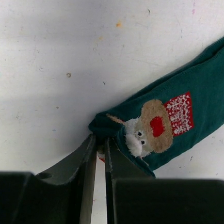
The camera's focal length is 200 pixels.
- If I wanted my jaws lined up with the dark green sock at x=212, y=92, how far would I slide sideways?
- Right by 9.5 cm.
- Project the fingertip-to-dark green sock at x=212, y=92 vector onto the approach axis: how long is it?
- 4.5 cm.
